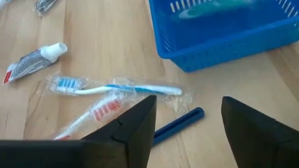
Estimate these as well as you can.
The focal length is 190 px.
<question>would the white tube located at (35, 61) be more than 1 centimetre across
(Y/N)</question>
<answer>Y</answer>
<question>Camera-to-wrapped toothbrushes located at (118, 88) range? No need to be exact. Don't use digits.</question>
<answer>twenty-two centimetres</answer>
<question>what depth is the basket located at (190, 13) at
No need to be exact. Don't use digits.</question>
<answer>twenty-five centimetres</answer>
